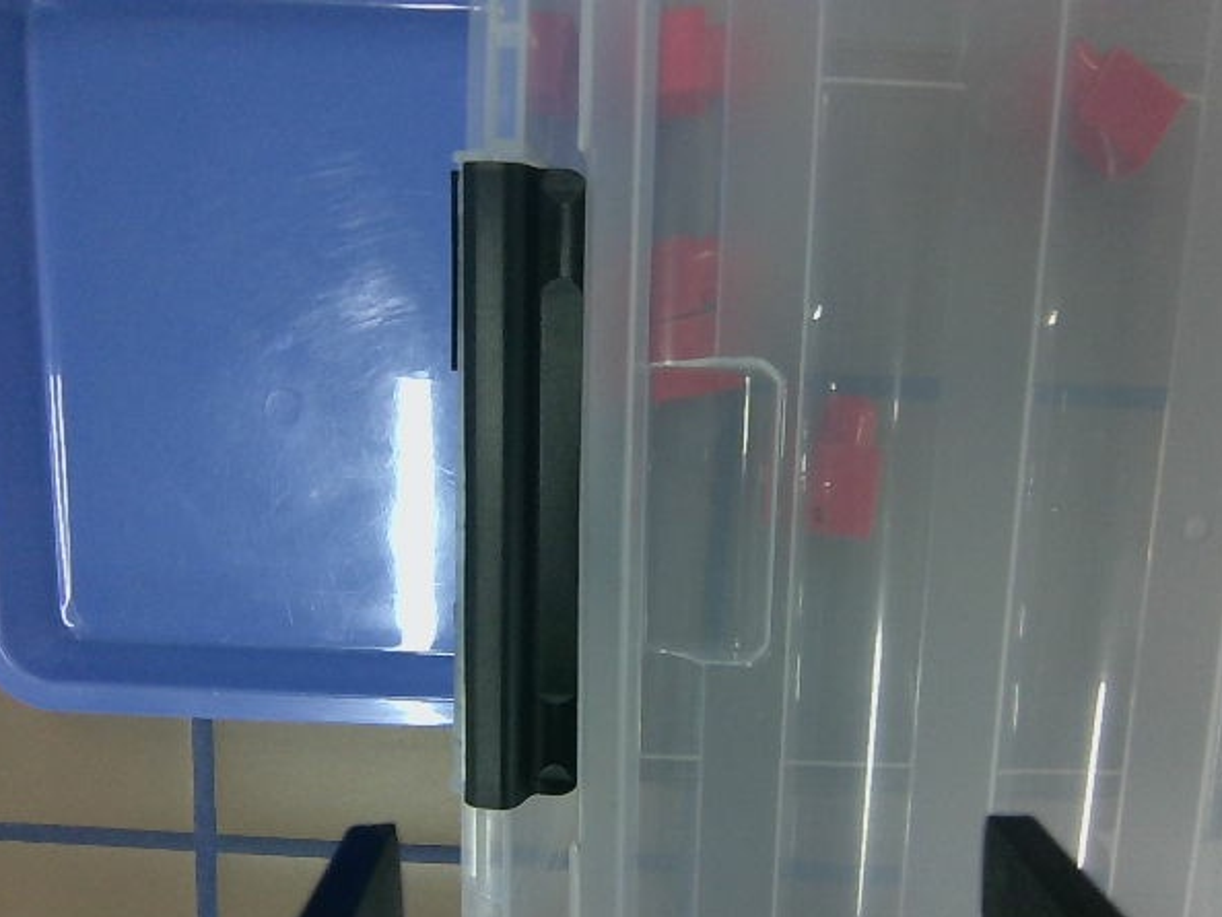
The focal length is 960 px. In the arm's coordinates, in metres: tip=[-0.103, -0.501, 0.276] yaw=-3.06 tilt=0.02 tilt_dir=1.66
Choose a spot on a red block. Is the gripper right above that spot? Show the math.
Red block: pixel (1126, 108)
Where the gripper would land: (643, 547)
Gap right in the picture ≈ 0.197 m
Gap up in the picture ≈ 0.177 m
Picture right, in the arm's axes = (cos(yaw), sin(yaw)) = (cos(-3.06), sin(-3.06)) = (-0.997, -0.082)
Picture up, in the arm's axes = (-sin(yaw), cos(yaw)) = (0.082, -0.997)
Move = gap right * picture right + gap up * picture up = 0.197 * (-0.997, -0.082) + 0.177 * (0.082, -0.997) = (-0.182, -0.193) m
Goal = tip + move = (-0.103, -0.501) + (-0.182, -0.193) = (-0.285, -0.694) m
Length of the move = sqrt((-0.182)^2 + (-0.193)^2) = 0.265 m
Lined up (within 0.02 m)? 0.265 >= 0.02, so no
